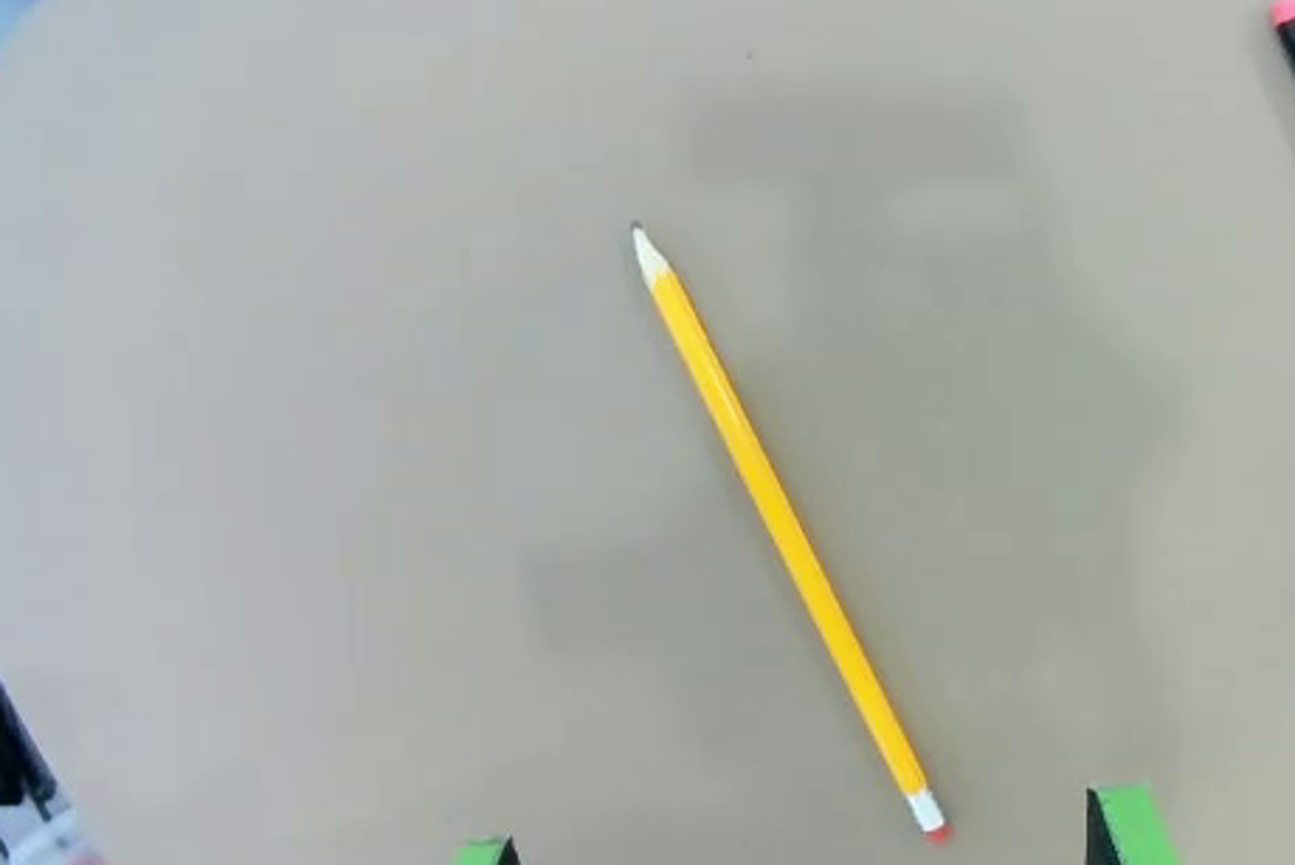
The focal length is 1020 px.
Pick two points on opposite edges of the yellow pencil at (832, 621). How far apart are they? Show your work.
True size ≈ 19.0 cm
Opposite edges: (634, 226), (942, 841)
Size in the image = sqrt((942 - 634)^2 + (841 - 226)^2) = 688 px
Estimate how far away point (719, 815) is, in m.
0.293
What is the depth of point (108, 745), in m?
0.318
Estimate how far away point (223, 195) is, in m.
0.260
